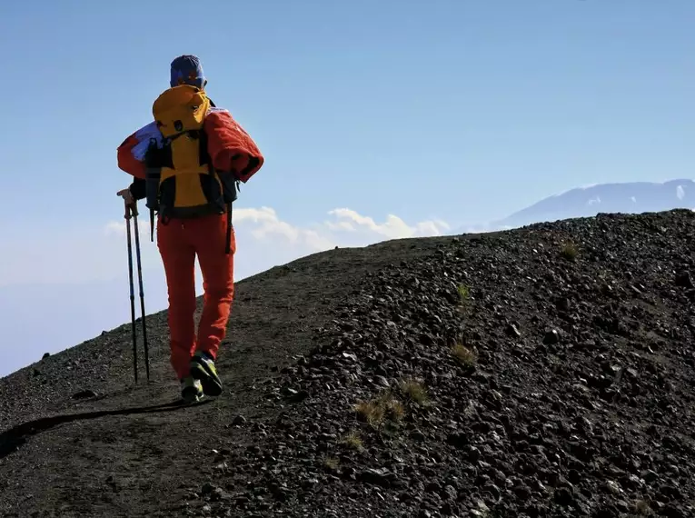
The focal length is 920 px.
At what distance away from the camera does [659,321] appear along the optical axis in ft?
44.1

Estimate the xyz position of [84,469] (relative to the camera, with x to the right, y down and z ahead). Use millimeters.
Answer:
(-2121, 1693, 7441)

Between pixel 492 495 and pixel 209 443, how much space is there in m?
2.40

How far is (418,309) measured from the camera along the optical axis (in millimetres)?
10961

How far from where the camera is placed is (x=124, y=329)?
13.9 meters

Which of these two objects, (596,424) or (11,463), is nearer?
(11,463)

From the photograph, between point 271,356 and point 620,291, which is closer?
point 271,356

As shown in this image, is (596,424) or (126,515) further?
(596,424)

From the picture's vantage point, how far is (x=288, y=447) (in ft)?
24.6

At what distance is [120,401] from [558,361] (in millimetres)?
5181

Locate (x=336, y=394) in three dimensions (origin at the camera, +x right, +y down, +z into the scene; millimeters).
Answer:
(-100, 1242, 8453)

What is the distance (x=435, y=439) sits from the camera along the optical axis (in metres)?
8.29

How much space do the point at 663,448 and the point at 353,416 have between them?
153 inches

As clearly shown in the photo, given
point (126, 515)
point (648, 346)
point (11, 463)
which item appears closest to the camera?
point (126, 515)

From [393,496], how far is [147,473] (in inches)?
76.3

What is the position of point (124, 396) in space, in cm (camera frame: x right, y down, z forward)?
(-233, 143, 963)

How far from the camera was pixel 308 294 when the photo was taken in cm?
1208

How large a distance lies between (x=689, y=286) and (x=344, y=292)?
6.37 m

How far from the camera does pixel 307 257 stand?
1495 centimetres

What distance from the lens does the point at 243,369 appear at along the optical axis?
31.3 ft

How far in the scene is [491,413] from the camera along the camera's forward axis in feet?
30.0

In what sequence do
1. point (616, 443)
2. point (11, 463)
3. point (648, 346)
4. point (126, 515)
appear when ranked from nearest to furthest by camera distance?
point (126, 515), point (11, 463), point (616, 443), point (648, 346)

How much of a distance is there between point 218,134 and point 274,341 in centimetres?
271
